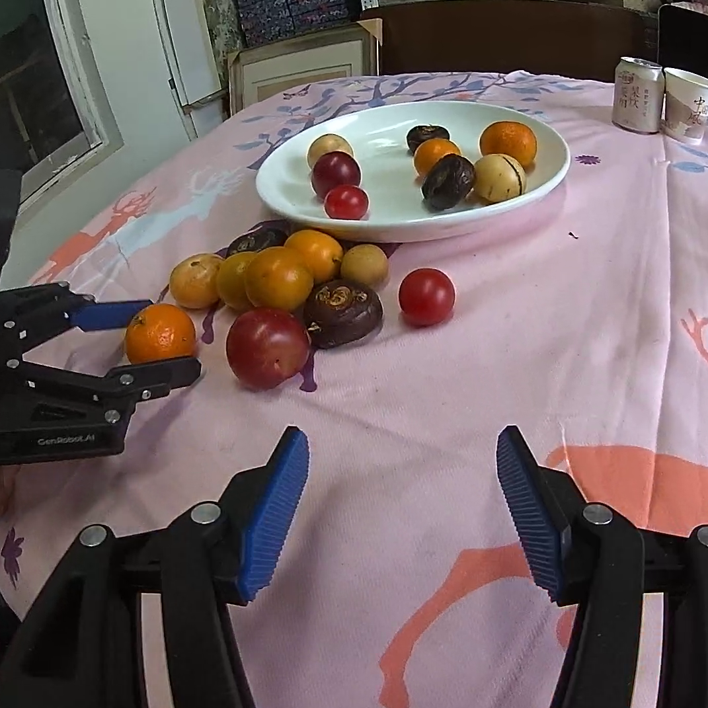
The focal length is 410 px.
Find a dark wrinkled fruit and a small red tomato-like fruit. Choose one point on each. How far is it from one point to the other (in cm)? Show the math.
Dark wrinkled fruit: pixel (341, 312), depth: about 20.3 cm
Small red tomato-like fruit: pixel (426, 291), depth: about 20.5 cm
Difference across the image: about 4.4 cm
Depth difference = 20.5 - 20.3 = 0.2 cm
Distance = sqrt(difference across the image^2 + depth difference^2) = sqrt(4.4^2 + 0.2^2) = 4.4 cm
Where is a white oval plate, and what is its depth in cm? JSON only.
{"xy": [289, 186], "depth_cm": 32.6}
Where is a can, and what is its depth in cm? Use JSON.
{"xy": [638, 79], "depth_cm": 34.6}
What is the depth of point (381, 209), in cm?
29.0
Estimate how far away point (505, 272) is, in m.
0.238
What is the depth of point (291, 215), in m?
0.246
